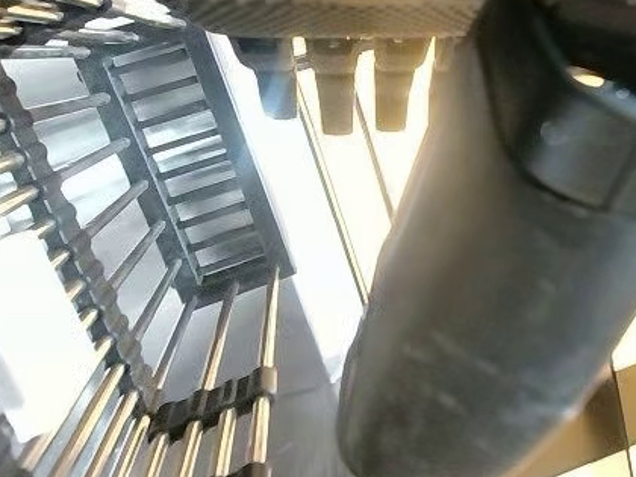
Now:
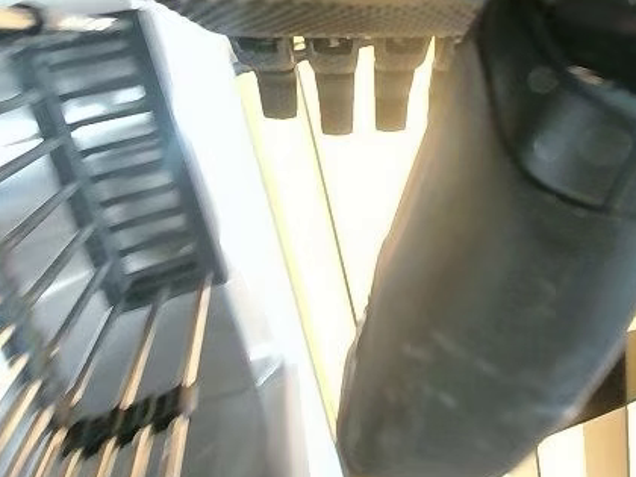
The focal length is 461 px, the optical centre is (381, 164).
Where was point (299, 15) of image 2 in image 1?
on the gripper
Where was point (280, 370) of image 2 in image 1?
hidden
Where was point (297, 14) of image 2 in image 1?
on the gripper
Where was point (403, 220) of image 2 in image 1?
on the gripper
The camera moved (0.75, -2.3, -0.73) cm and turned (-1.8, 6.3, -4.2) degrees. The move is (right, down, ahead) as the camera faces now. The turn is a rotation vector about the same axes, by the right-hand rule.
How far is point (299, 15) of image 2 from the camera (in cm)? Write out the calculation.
Match in image 1: it moves with the camera, so can't triangulate
Depth ≈ 7.3 cm
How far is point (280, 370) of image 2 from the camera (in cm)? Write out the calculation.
Match in image 1: hidden, so can't triangulate
Depth ≈ 43.4 cm
